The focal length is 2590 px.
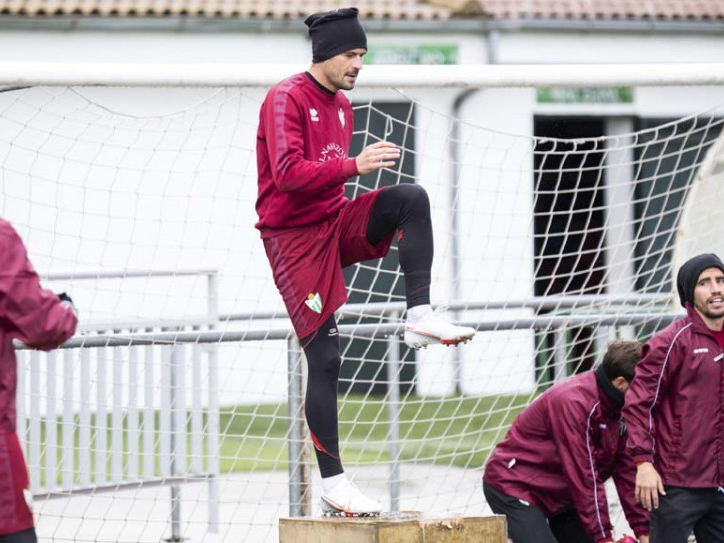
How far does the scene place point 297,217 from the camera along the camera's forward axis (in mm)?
10397

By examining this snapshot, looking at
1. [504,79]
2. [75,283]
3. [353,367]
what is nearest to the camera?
[504,79]

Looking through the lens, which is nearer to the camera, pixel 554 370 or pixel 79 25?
pixel 554 370

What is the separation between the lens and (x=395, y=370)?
48.3ft

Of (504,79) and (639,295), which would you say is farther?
(639,295)

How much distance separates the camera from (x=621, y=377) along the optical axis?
11855mm

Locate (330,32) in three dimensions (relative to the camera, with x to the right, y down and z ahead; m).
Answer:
(-0.12, -0.94, 10.17)

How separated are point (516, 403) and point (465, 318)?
138 cm

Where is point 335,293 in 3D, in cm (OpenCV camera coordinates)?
(-11, 9, 1047)

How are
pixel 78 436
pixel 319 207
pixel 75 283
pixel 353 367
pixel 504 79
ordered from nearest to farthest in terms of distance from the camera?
pixel 319 207 < pixel 504 79 < pixel 78 436 < pixel 75 283 < pixel 353 367

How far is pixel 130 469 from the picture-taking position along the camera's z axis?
1494 cm

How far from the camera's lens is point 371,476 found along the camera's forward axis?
18.3 m

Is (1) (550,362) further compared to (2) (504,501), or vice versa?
(1) (550,362)

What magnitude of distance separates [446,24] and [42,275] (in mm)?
16277

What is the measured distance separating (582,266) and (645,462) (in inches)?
520

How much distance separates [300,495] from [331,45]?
3.64 meters

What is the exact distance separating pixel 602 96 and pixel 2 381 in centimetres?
2331

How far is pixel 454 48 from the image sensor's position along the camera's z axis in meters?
30.8

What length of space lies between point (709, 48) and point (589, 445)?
2109cm

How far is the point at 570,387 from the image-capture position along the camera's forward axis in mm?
12087

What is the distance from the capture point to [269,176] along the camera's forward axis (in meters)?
10.4

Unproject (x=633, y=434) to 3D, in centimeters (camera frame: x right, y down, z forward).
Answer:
(118, 71, 1133)

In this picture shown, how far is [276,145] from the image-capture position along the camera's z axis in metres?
9.93
